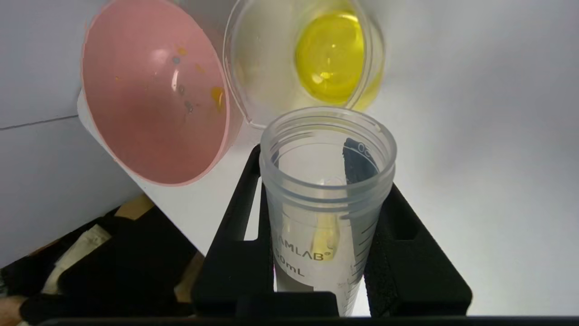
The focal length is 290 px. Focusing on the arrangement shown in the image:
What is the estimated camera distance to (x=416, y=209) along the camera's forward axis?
26.0cm

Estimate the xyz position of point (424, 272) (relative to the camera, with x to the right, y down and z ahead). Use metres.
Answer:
(0.033, 0.026, 0.068)

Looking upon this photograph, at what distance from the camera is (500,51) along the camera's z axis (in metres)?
0.203

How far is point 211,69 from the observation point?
274 millimetres

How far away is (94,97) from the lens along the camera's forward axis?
0.257 m

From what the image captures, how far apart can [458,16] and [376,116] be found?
9.1 centimetres

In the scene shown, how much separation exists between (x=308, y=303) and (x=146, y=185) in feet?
1.220

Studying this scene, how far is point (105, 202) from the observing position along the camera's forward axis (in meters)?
0.694

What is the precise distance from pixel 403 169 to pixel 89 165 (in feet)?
1.715

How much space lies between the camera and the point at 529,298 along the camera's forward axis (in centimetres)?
24.5

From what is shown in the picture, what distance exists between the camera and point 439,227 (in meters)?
0.258

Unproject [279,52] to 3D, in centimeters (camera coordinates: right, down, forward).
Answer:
(-0.6, -9.4, 25.4)

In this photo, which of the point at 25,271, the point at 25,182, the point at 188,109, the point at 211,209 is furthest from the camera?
the point at 25,271

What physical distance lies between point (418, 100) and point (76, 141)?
468 millimetres

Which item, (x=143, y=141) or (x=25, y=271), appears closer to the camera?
(x=143, y=141)

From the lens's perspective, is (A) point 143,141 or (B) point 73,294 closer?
(A) point 143,141

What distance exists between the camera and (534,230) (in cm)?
22.8

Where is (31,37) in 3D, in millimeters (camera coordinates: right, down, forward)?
(-237, -114, 270)

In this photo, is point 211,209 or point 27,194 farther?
point 27,194

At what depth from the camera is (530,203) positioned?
22.4cm

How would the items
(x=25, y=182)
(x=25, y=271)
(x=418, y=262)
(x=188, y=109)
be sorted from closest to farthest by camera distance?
(x=418, y=262) < (x=188, y=109) < (x=25, y=182) < (x=25, y=271)

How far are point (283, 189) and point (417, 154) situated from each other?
0.199m

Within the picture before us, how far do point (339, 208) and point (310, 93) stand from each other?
0.193m
